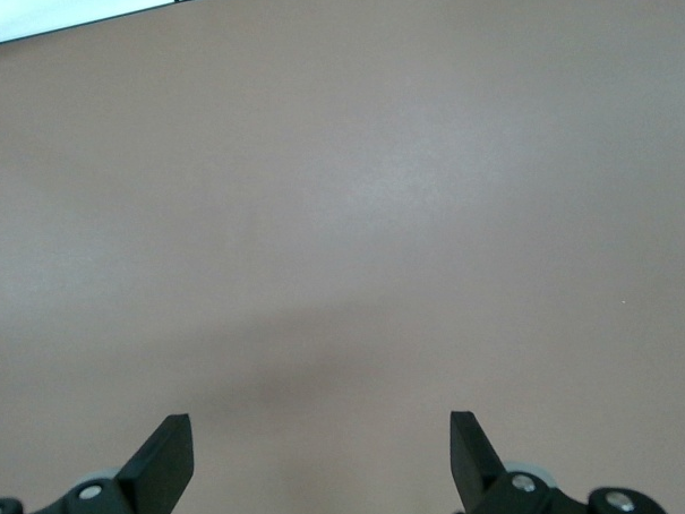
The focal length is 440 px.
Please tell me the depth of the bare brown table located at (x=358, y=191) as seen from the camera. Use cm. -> 66.0 cm
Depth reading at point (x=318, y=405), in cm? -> 67.8 cm
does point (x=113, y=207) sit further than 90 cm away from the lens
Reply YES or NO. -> NO
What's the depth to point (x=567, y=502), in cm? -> 10.3 cm
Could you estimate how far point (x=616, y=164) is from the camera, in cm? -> 64.4 cm
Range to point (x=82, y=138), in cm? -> 67.2 cm
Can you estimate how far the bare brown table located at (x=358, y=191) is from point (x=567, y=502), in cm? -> 58.0 cm
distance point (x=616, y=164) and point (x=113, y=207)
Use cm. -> 76.4 cm
